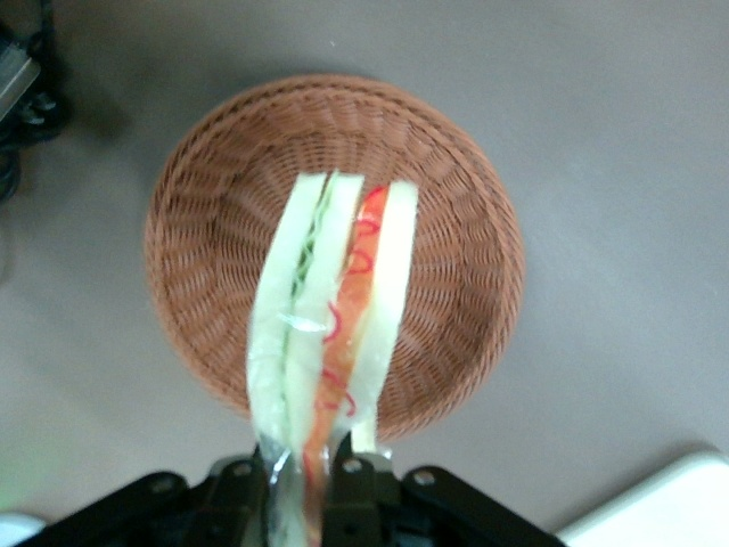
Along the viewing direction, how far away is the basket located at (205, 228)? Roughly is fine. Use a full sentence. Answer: From the lens, the basket located at (205, 228) is about 373 millimeters away.
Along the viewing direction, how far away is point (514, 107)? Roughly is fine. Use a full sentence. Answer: From the lens, point (514, 107) is about 338 millimeters away.
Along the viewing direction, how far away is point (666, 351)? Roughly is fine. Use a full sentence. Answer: From the lens, point (666, 351) is about 387 millimeters away.
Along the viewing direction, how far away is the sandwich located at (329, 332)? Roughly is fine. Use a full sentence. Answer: From the lens, the sandwich located at (329, 332) is about 129 millimeters away.
